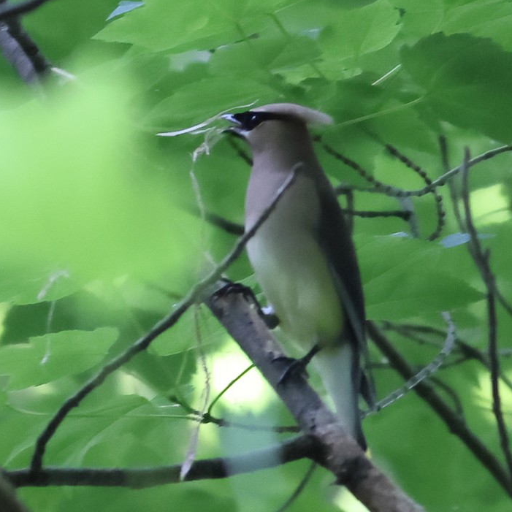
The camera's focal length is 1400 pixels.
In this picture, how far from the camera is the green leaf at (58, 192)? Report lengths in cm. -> 41.9cm
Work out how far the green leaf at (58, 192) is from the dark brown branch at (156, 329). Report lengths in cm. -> 17.1cm
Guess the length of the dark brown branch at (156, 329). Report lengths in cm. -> 16.8cm
